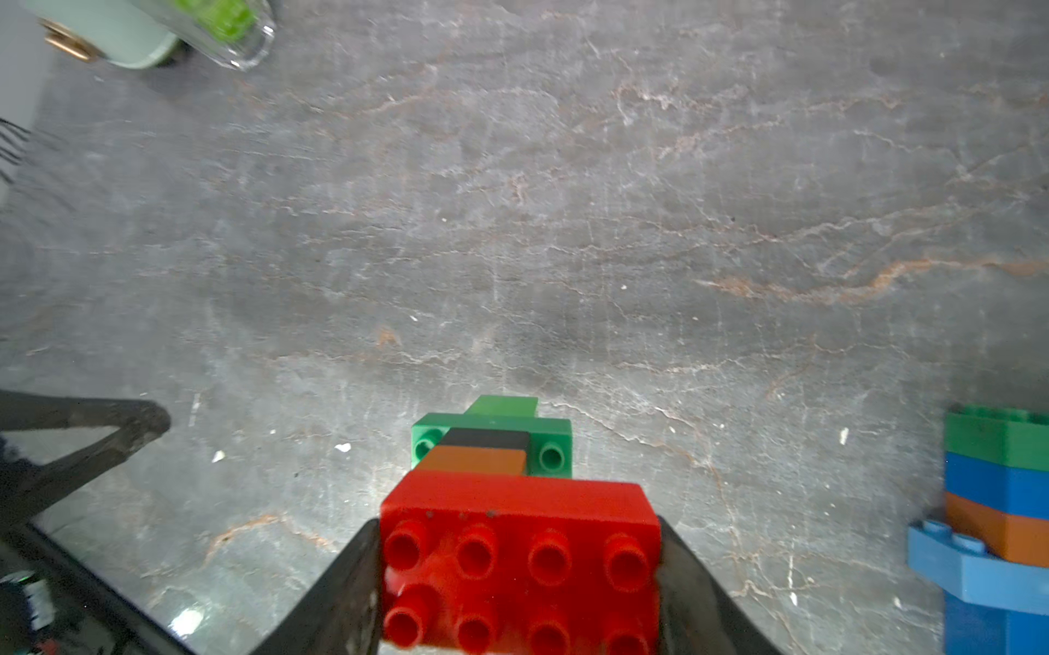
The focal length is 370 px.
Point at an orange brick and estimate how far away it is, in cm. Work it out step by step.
Location: (449, 458)
Endpoints: (424, 457), (525, 462)
Span in the image = sqrt((525 - 424)^2 + (462 - 457)^2) = 101 px
Actual span ≈ 3.1 cm
Distance from the camera = focal length * actual span / span in the image = 370 * 3.1 / 101 = 11.4 cm
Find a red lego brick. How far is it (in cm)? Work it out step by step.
Location: (522, 563)
Endpoints: (385, 559), (654, 569)
Span in the image = sqrt((654 - 385)^2 + (569 - 559)^2) = 269 px
Actual span ≈ 5.8 cm
Distance from the camera = focal length * actual span / span in the image = 370 * 5.8 / 269 = 8.0 cm
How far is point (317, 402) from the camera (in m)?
0.283
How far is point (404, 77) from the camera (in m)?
0.292
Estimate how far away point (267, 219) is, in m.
0.309
